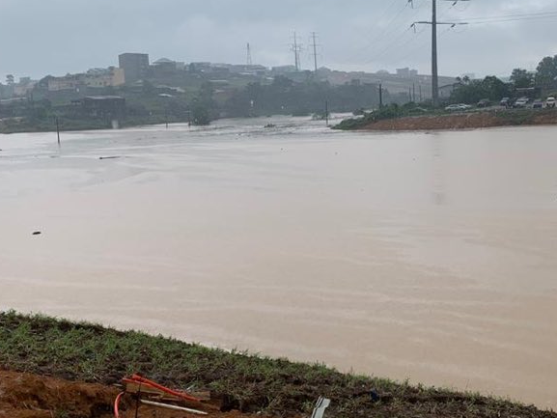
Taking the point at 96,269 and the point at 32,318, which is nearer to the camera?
the point at 32,318

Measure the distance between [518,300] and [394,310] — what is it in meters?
1.25

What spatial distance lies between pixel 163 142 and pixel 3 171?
14877 mm

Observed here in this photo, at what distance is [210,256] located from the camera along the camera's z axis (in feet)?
31.0

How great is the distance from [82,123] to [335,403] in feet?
234

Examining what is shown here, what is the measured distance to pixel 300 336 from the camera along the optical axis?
6.17 meters

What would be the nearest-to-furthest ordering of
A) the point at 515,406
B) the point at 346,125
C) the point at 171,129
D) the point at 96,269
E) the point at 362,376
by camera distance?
the point at 515,406
the point at 362,376
the point at 96,269
the point at 346,125
the point at 171,129

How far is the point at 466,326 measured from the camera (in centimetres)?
601

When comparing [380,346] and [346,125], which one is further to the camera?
[346,125]

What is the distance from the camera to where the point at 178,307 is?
24.0ft

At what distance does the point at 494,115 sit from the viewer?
38.4 m

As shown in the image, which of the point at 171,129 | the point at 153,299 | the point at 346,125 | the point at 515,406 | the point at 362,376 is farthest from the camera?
the point at 171,129

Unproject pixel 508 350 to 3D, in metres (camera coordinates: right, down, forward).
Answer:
(1.87, 1.16, 5.41)

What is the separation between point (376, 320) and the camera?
6362 mm

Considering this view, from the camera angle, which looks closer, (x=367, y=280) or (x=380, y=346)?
(x=380, y=346)

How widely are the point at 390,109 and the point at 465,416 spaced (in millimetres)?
44509

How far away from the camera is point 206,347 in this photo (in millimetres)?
5586

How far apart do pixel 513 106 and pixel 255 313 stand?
40.3 meters

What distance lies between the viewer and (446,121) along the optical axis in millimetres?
39843

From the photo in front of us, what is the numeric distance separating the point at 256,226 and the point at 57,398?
7.48 metres

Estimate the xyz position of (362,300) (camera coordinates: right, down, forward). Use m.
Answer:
(0.87, 0.95, 7.00)

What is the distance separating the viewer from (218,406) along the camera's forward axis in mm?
4052

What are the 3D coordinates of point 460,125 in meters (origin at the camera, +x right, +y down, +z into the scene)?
(10.56, -4.86, 38.50)
